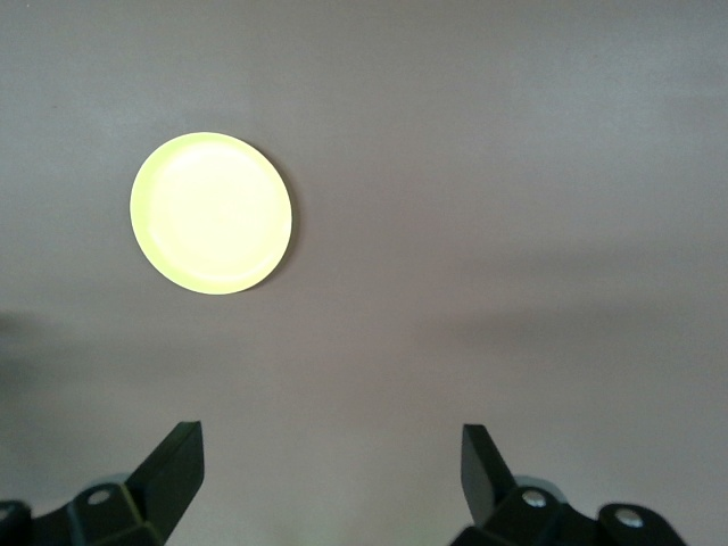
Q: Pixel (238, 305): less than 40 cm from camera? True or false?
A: false
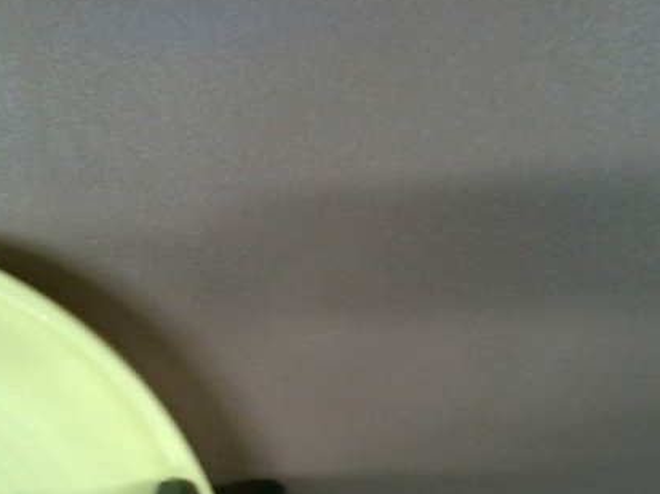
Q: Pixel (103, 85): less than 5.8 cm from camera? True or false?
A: false
